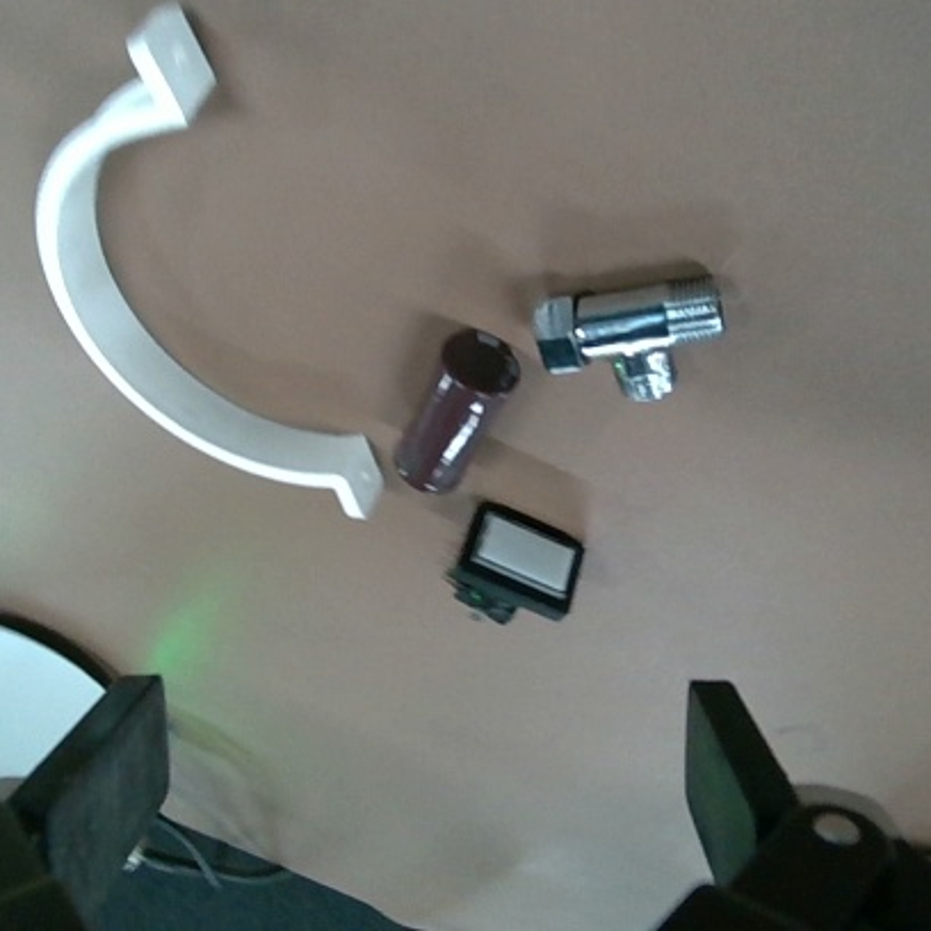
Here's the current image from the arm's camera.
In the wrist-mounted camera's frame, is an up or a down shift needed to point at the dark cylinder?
up

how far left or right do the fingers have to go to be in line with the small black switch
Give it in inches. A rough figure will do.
1 to the right

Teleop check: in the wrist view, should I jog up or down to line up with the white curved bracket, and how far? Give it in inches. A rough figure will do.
3 up

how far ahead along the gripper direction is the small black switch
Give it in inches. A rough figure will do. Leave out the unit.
8

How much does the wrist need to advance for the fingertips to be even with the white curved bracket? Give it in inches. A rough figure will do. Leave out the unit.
8

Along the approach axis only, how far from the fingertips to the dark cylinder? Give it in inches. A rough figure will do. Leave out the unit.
6

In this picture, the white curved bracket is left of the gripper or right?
left

